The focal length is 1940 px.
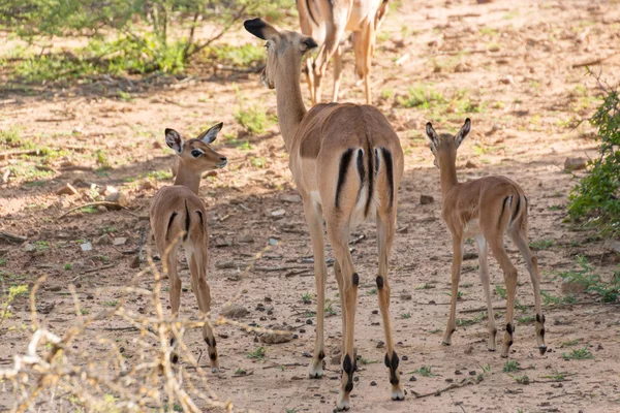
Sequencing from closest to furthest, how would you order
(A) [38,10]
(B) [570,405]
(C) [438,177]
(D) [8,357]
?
(B) [570,405] < (D) [8,357] < (C) [438,177] < (A) [38,10]

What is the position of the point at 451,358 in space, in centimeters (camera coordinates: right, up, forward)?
(86, -93, 1186)

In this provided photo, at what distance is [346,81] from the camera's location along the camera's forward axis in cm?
2716

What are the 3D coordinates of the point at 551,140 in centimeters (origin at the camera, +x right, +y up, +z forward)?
(270, 73, 2169)

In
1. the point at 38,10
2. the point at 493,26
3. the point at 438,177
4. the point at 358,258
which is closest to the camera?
the point at 358,258

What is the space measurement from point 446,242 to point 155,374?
359 inches

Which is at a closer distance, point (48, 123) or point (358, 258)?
point (358, 258)

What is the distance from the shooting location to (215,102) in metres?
24.5

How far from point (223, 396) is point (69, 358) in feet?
5.22

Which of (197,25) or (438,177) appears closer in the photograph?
(438,177)

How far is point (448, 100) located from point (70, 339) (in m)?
17.6

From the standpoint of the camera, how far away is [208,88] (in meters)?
25.6

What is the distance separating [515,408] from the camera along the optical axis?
1008cm

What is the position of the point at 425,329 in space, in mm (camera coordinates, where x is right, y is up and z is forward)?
(776, -831, 13047)

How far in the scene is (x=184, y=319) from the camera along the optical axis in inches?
290

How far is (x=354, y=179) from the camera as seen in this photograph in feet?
34.1

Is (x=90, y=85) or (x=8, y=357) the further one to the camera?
(x=90, y=85)

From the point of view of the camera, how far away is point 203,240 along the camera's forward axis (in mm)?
12016

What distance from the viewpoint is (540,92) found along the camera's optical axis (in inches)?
982

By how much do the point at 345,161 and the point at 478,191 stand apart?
2239 mm

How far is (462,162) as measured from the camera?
20562mm

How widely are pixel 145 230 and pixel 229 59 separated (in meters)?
10.9

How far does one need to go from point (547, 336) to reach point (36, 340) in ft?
20.2
